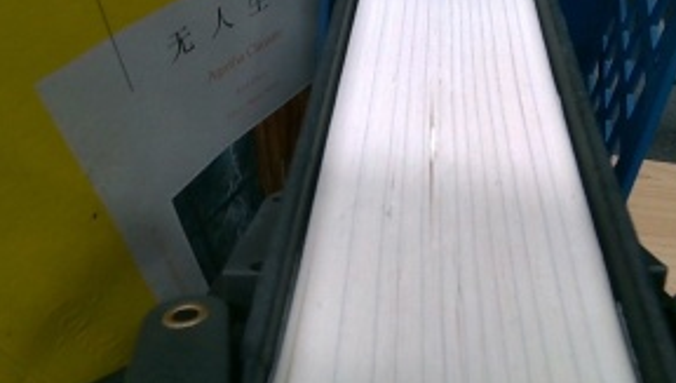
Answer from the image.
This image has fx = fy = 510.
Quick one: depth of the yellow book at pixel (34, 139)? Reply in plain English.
0.095 metres.
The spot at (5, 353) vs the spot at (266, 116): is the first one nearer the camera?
Yes.
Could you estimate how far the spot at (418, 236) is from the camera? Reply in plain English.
Depth: 0.072 metres.
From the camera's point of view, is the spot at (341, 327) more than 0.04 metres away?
Yes.
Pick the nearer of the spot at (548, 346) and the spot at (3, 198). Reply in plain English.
The nearer one is the spot at (548, 346).
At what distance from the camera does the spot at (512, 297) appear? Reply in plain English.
Looks like 0.065 metres.
